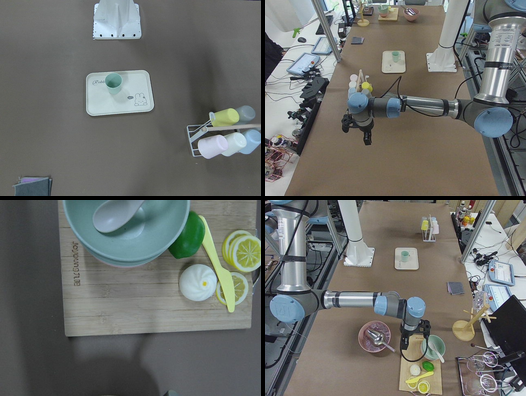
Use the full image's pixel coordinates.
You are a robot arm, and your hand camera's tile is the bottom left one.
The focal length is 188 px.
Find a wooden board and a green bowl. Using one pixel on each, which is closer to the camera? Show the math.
Wooden board: pixel (122, 310), depth ≈ 32.0 cm
Green bowl: pixel (126, 224), depth ≈ 25.2 cm
Compare the depths: 25.2 < 32.0
Answer: green bowl
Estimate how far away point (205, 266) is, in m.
0.301
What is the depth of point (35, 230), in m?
0.309
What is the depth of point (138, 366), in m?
0.349
